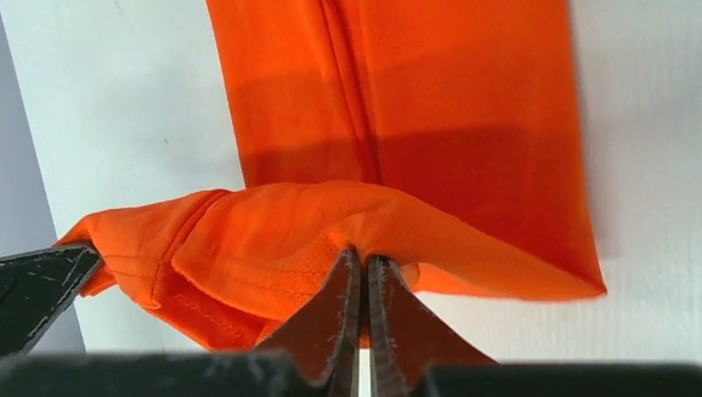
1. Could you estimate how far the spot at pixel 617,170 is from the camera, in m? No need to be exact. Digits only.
0.21
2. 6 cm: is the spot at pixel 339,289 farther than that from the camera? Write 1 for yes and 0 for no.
1
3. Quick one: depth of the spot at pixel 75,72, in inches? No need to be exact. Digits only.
20
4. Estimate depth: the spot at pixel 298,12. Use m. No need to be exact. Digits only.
0.29
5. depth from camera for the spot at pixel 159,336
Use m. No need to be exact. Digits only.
0.52
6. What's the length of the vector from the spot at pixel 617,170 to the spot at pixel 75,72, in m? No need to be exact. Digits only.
0.49
